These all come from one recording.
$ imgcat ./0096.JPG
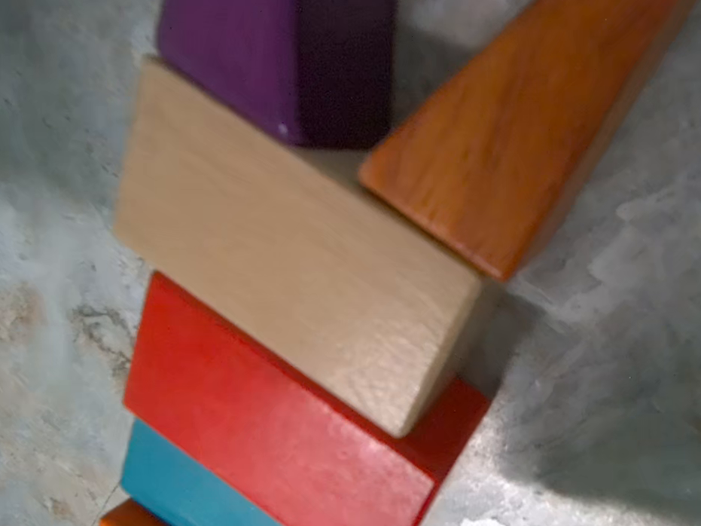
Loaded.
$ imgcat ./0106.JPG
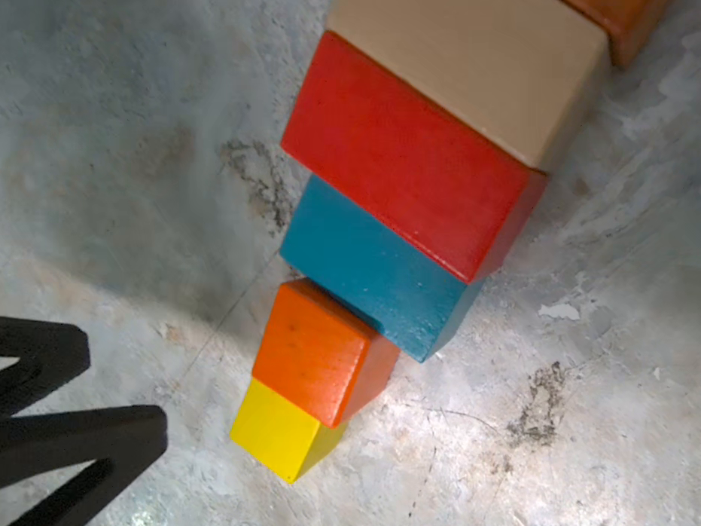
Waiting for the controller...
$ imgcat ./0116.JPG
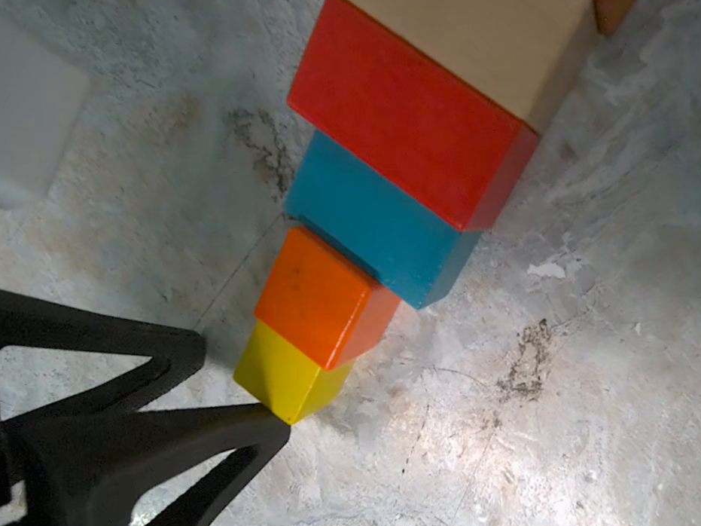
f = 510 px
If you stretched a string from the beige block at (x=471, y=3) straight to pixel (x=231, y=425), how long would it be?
around 12.4 cm

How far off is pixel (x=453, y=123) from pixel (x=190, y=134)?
around 10.6 cm

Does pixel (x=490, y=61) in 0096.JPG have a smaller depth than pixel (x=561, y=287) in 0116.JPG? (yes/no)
yes

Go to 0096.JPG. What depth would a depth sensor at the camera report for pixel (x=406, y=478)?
around 7.7 cm

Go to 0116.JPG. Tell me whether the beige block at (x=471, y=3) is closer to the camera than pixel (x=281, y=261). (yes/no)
yes

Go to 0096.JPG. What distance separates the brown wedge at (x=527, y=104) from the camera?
around 6.4 cm

